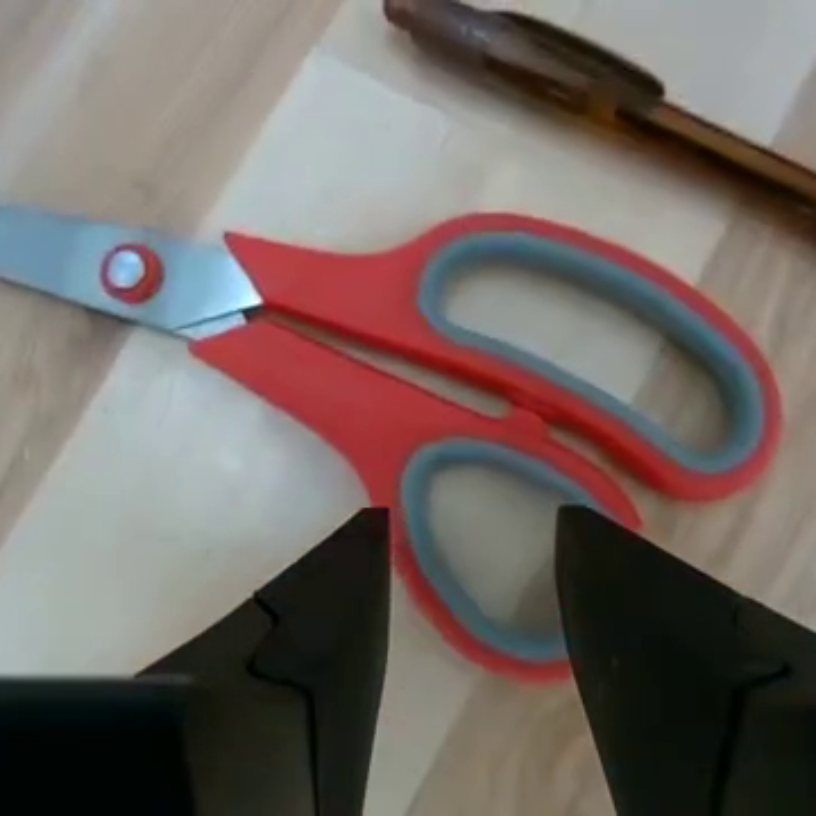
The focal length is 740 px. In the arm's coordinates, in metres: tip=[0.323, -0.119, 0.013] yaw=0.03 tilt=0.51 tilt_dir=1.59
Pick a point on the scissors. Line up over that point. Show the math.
Scissors: pixel (196, 291)
Where the gripper would land: (467, 542)
Offset right in the image ~ -0.051 m
Offset up in the image ~ 0.046 m
Image right, in the arm's axes = (cos(yaw), sin(yaw)) = (cos(0.03), sin(0.03)) = (1.000, 0.030)
Image up, in the arm's axes = (-sin(yaw), cos(yaw)) = (-0.030, 1.000)
Move = offset right * image right + offset up * image up = -0.051 * (1.000, 0.030) + 0.046 * (-0.030, 1.000) = (-0.052, 0.044) m
New position = tip + move = (0.323, -0.119) + (-0.052, 0.044) = (0.271, -0.075) m
Distance to move = sqrt((-0.052)**2 + 0.044**2) = 0.068 m
Lined up before moving (within 0.02 m)? 0.068 >= 0.02, so no
